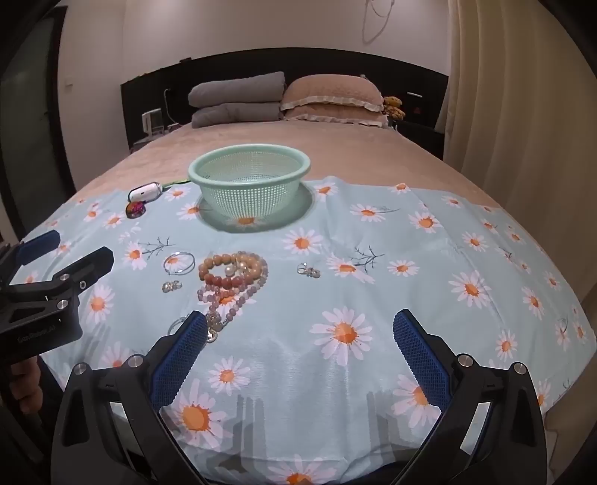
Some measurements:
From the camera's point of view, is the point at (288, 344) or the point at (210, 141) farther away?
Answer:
point at (210, 141)
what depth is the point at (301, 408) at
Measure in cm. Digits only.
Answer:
15.2
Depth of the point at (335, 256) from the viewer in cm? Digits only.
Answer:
30.0
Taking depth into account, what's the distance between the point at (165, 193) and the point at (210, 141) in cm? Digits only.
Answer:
54.2
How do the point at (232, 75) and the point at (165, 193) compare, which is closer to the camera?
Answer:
point at (165, 193)
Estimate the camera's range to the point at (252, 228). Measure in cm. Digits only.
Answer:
34.2
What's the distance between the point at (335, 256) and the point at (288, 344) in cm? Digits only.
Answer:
14.1
